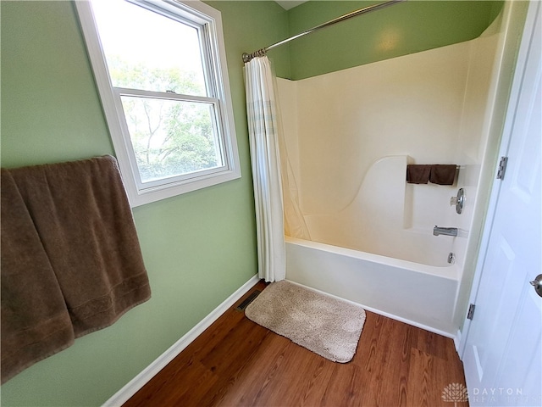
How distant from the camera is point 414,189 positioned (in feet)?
6.56

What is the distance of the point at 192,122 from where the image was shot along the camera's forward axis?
1.42m

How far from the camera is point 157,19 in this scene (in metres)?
1.23

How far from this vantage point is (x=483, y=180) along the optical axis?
3.44 ft

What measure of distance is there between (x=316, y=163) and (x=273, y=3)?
4.89ft

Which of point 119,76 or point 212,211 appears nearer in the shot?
point 119,76

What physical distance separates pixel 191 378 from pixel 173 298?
0.47 metres

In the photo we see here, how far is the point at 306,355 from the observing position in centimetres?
135

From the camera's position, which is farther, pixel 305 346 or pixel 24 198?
pixel 305 346

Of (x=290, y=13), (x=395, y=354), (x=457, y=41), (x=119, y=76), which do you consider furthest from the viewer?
(x=290, y=13)

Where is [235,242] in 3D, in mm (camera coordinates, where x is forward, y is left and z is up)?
(1772, 287, -315)

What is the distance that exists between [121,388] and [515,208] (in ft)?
6.43

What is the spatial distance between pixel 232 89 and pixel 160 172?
81 cm

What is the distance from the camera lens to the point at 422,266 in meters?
1.40

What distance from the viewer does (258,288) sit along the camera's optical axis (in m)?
1.97

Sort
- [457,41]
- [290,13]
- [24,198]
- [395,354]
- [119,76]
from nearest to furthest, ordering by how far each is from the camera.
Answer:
1. [24,198]
2. [119,76]
3. [395,354]
4. [457,41]
5. [290,13]

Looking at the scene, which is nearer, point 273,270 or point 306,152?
point 273,270

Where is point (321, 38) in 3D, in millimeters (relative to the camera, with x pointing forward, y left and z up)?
(2088, -485, 1586)

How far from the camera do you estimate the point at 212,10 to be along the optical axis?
1361 millimetres

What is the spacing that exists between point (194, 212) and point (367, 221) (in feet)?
5.59

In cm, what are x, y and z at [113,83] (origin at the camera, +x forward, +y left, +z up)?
(105, 76, 58)

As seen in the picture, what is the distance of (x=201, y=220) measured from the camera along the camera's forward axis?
4.79 ft

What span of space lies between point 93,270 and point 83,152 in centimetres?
51
